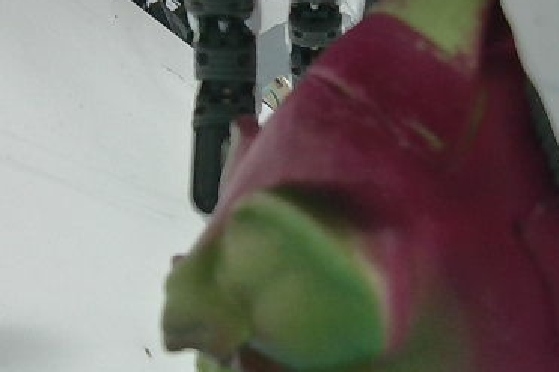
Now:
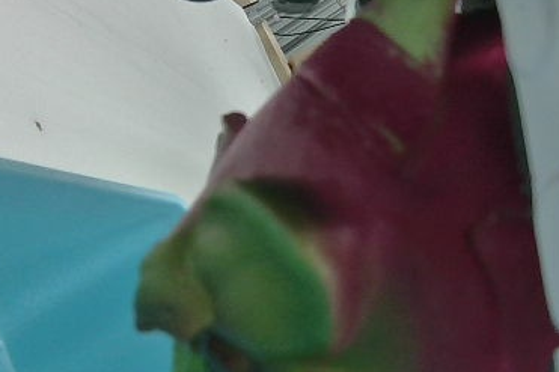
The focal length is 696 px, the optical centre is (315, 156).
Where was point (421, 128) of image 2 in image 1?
moved
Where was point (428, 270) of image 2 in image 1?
moved
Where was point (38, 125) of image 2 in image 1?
[148, 353]
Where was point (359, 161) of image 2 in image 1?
moved
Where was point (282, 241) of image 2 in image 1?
moved
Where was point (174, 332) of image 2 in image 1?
on the gripper
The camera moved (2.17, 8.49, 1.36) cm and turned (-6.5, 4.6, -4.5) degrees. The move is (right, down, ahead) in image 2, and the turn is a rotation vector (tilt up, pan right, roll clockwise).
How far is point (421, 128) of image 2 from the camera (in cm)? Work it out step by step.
Same point in image 1: it moved, so can't triangulate
Depth ≈ 9.2 cm
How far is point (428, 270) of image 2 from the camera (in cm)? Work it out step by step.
Same point in image 1: it moved, so can't triangulate
Depth ≈ 9.2 cm
